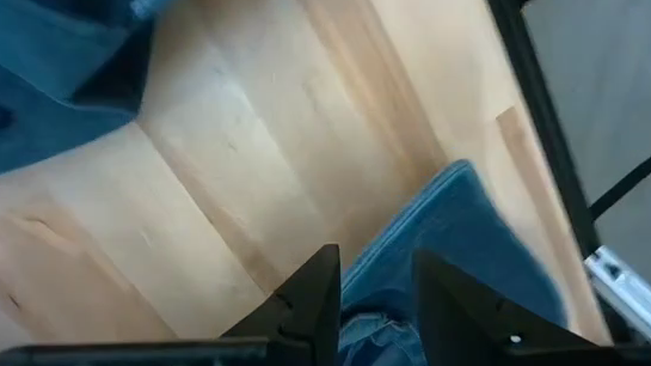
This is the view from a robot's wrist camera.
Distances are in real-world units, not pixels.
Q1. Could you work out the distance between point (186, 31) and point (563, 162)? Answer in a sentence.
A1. Measured in 3D, the distance from point (186, 31) to point (563, 162) is 23.4 cm.

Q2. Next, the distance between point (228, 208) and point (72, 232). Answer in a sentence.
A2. Point (228, 208) and point (72, 232) are 6.5 cm apart.

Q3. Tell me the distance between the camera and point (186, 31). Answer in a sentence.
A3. Seen from the camera, point (186, 31) lies at a depth of 17.0 cm.

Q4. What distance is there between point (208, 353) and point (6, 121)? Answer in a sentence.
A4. distance from point (208, 353) to point (6, 121) is roughly 13.8 cm

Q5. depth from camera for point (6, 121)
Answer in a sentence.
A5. Relative to the camera, point (6, 121) sits at a depth of 13.2 cm.

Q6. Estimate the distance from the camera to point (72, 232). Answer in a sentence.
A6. The distance from the camera to point (72, 232) is 16.8 cm.

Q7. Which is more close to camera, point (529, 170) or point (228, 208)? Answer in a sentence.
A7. Weighing point (529, 170) against point (228, 208) for camera distance, the nearer is point (228, 208).

